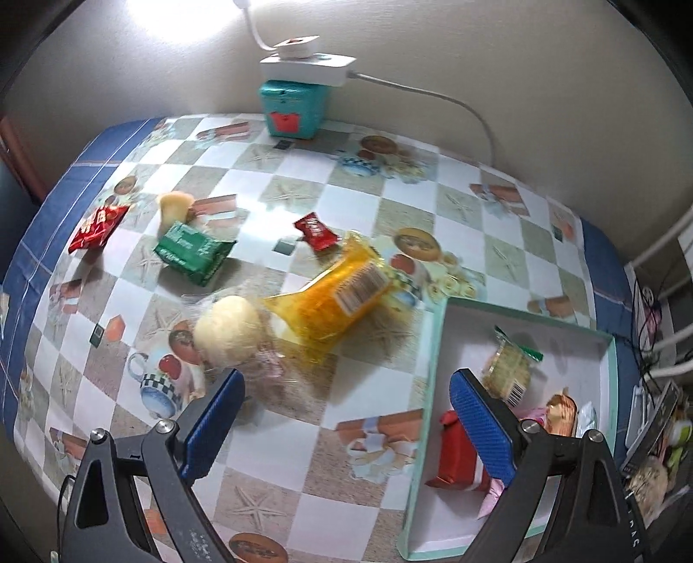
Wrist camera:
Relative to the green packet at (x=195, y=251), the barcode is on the right in the image.
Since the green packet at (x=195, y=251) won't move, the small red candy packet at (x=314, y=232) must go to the left in the image to meet it.
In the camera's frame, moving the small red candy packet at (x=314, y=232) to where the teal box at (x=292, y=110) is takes 1.5 inches to the left, 7.0 inches up and 1.2 inches forward.
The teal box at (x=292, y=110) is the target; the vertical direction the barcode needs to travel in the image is up.
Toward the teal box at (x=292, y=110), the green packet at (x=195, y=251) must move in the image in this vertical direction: up.
